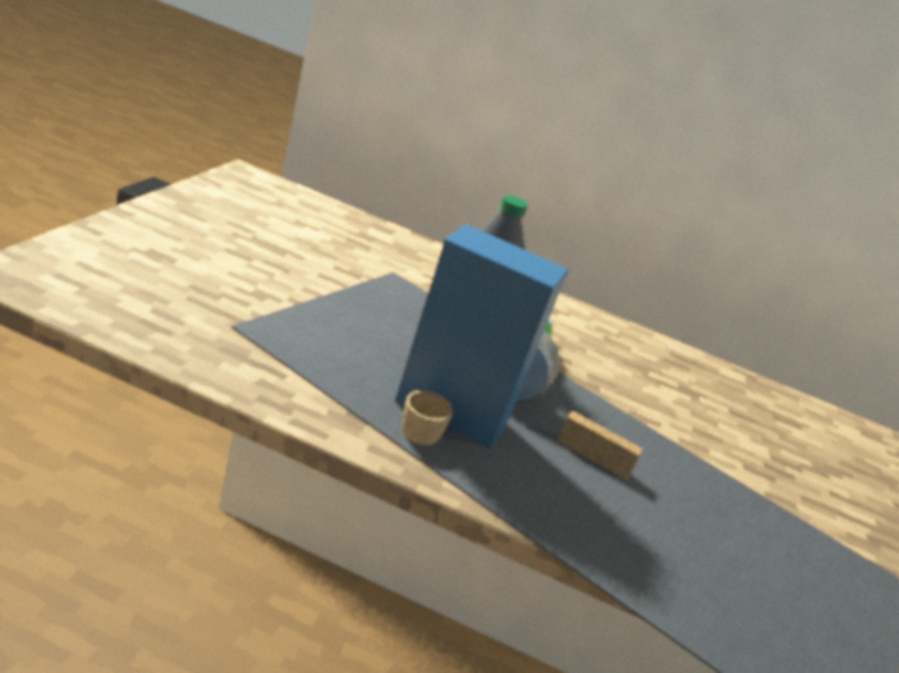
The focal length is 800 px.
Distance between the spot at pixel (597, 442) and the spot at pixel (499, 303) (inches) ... 8
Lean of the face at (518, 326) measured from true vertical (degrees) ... 0
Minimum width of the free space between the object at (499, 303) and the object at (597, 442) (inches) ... 2
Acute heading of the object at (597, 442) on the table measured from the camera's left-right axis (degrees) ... 29
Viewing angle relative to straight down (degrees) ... 61
